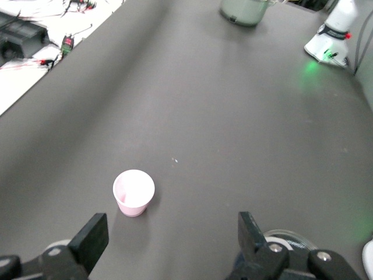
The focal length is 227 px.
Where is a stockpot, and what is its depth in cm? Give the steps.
Position in the image: (244, 10)
Edge pixels: (220, 13), (264, 13)
Apparent size = 264 - 220 = 44 px
True size ~ 22.9 cm
Distance from the camera = focal length * true size / apparent size = 227 * 22.9 / 44 = 118.1 cm
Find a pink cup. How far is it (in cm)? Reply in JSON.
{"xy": [133, 191], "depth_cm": 48.0}
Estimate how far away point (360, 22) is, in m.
1.08
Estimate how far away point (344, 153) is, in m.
0.75
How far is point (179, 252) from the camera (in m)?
0.45
